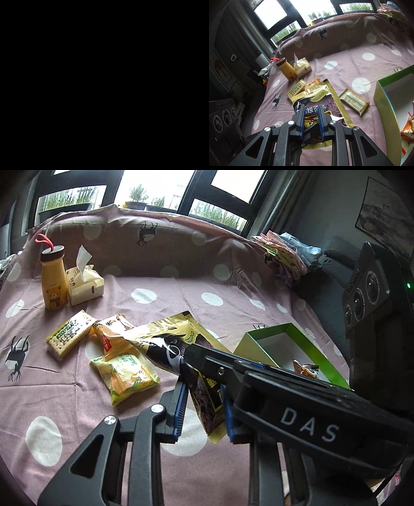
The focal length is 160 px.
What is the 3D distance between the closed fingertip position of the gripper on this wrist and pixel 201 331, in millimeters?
60

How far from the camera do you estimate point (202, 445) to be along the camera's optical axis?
170 millimetres

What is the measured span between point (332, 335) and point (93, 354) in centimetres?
91.1

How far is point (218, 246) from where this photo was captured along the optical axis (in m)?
0.567

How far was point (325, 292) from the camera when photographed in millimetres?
697

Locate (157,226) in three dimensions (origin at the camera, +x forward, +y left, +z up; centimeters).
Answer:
(43.3, 17.5, 39.4)

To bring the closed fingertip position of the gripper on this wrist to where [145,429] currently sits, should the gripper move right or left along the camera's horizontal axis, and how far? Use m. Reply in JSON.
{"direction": "left", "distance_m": 0.028}

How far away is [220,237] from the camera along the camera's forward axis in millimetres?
569

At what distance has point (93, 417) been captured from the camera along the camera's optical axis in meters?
0.145

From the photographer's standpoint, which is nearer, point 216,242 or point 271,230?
point 216,242

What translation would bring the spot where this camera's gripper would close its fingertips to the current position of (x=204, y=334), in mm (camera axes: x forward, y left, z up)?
(41, 3, 40)

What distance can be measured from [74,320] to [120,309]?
109 mm

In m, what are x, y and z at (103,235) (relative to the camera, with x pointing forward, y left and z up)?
(0.347, 0.337, 0.332)

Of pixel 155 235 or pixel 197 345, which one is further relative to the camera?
pixel 155 235

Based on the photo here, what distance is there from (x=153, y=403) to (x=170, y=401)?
0.133 meters

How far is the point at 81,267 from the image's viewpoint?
0.236 m

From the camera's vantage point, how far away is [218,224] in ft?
3.850

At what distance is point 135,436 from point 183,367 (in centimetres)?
6.0

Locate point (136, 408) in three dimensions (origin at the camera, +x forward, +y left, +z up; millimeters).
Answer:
(182, 94, -92)

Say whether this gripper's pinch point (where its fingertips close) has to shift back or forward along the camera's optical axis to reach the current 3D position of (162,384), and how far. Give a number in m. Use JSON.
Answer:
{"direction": "forward", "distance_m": 0.092}

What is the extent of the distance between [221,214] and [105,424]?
1.559 m

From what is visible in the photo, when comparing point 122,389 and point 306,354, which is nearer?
point 122,389

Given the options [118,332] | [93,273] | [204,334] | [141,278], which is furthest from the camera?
[141,278]

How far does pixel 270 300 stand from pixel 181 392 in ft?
2.216

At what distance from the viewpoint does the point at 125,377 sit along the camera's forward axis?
185 millimetres

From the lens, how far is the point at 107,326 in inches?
8.77

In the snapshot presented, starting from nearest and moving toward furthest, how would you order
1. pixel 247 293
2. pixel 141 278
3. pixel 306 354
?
pixel 306 354 → pixel 141 278 → pixel 247 293
